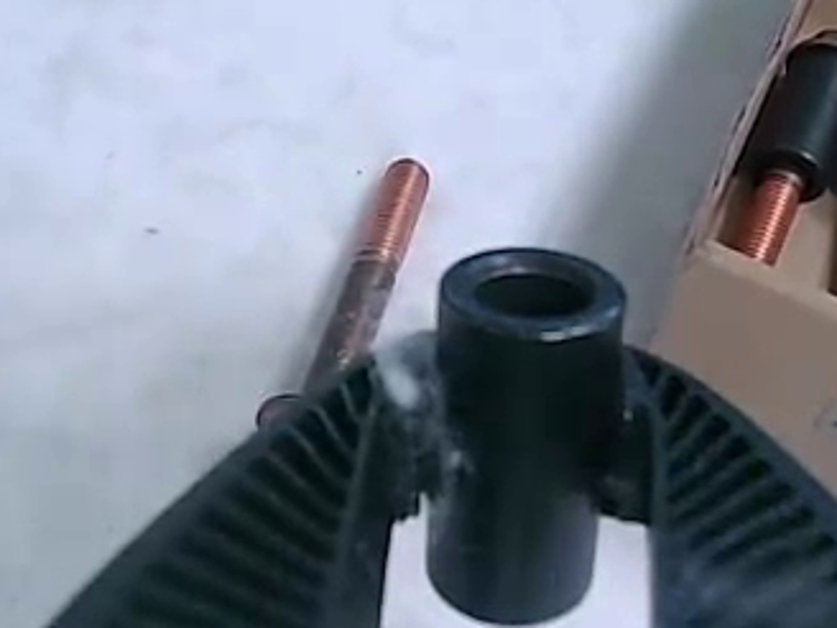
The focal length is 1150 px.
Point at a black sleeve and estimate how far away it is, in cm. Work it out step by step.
Pixel: (529, 465)
Endpoints: (507, 625), (540, 248)
Size in the image = sqrt((540 - 507)^2 + (625 - 248)^2) = 378 px
True size: about 4.2 cm
Distance = focal length * true size / size in the image = 1150 * 4.2 / 378 = 12.8 cm
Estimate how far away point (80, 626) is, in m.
0.09
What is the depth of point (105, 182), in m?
0.23
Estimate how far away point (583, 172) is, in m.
0.25
